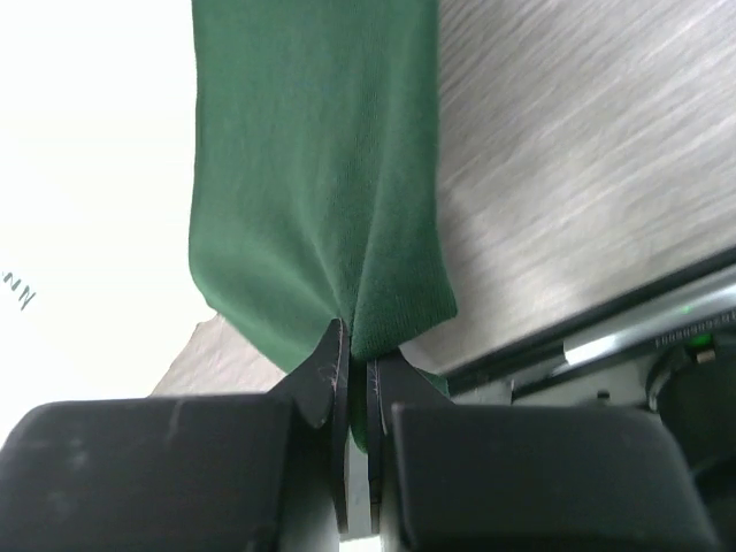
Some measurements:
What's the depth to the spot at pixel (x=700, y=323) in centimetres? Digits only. 19.8
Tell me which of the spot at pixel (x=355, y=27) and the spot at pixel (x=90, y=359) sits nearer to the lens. spot at pixel (x=355, y=27)
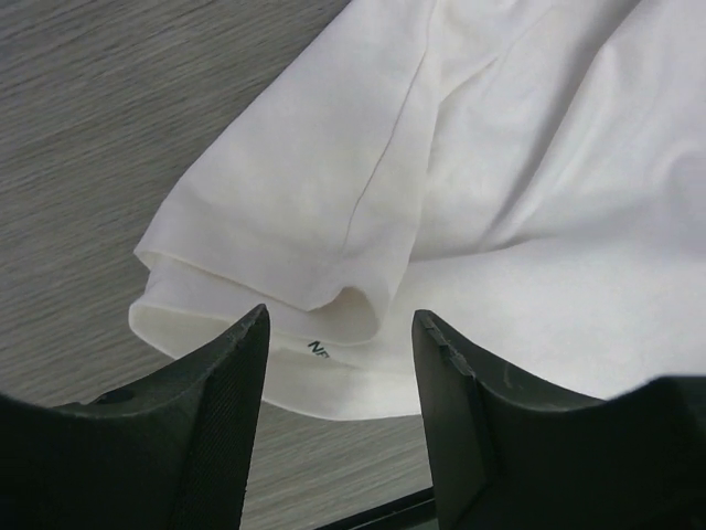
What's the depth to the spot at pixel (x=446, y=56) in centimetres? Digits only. 18.5
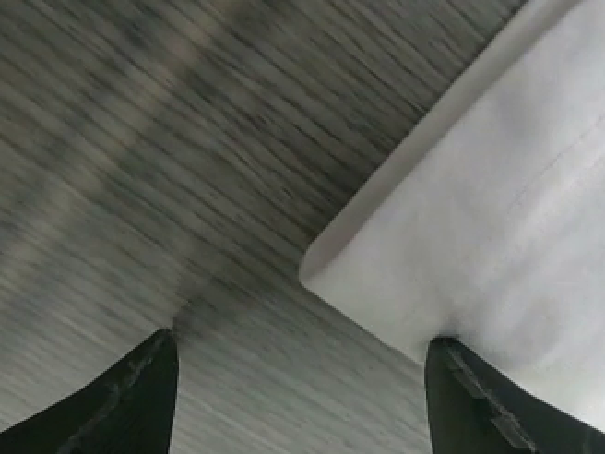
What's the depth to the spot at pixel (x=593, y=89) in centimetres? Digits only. 13.3
